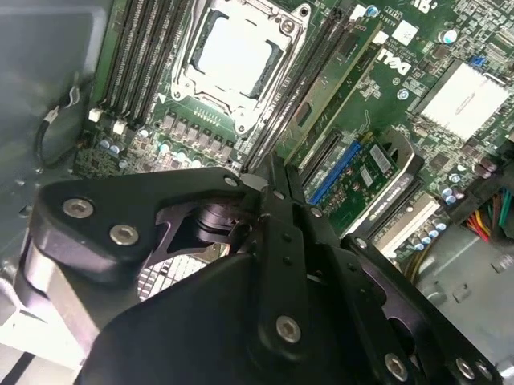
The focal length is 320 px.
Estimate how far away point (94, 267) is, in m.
0.068
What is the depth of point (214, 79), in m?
0.233
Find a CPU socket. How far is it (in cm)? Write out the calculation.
Position in the image: (239, 48)
Edges: (188, 27), (286, 75)
Span in the image = sqrt((286 - 188)^2 + (75 - 27)^2) = 109 px
Physical span: about 7.6 cm
Distance = focal length * physical span / span in the image = 320 * 7.6 / 109 = 22.3 cm
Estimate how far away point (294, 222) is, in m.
0.128
